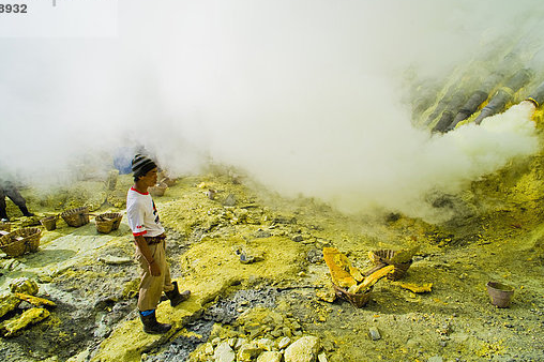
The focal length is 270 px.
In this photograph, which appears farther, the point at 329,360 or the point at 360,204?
the point at 360,204

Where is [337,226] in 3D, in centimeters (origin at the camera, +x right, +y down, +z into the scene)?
(146, 100, 589)

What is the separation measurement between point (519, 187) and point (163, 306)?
21.1ft

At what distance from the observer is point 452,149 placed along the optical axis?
543 centimetres

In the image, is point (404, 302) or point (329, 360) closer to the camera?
point (329, 360)

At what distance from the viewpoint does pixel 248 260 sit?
4231mm

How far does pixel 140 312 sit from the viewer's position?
280 cm

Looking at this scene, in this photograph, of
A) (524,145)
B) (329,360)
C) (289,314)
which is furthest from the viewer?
(524,145)

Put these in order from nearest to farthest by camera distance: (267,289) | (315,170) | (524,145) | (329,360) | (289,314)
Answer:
(329,360) < (289,314) < (267,289) < (524,145) < (315,170)

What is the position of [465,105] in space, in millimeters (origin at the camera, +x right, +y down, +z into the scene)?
(5023, -1965, 6736)

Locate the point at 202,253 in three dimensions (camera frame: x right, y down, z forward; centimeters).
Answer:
(-118, 124, 466)

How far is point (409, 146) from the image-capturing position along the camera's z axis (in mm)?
6048

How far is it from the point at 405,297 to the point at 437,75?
7949mm

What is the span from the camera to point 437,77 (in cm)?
843

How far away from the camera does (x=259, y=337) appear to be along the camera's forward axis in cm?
262

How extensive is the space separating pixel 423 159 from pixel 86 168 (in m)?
9.42

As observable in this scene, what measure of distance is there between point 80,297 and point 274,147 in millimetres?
5429

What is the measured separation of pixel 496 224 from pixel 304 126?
4.71 meters

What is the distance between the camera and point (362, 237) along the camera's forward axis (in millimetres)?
5462

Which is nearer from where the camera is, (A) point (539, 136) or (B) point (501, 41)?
(A) point (539, 136)

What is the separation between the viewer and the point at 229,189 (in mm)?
8184

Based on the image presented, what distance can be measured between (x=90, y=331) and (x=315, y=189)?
5220 mm

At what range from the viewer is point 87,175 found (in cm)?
812
